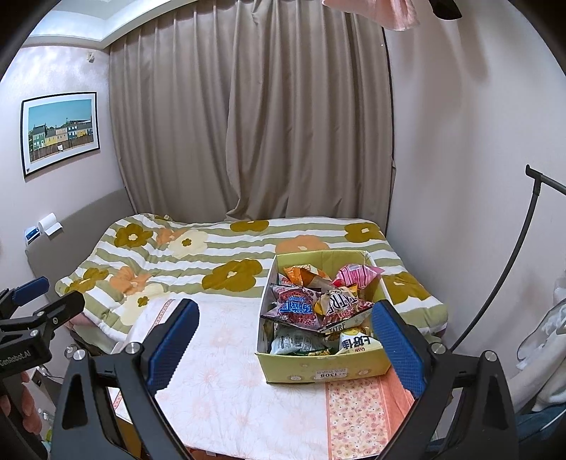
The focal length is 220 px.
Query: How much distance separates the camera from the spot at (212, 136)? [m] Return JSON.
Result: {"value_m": 1.39}
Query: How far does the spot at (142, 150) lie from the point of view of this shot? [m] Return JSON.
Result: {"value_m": 1.38}
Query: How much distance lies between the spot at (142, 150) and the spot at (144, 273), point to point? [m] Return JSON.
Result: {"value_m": 1.04}
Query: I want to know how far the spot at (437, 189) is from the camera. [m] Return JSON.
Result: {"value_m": 0.84}
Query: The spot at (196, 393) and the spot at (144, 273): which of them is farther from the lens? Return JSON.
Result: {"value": "spot at (144, 273)"}
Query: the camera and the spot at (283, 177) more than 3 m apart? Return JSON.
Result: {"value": false}
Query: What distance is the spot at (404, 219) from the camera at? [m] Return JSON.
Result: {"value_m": 1.24}
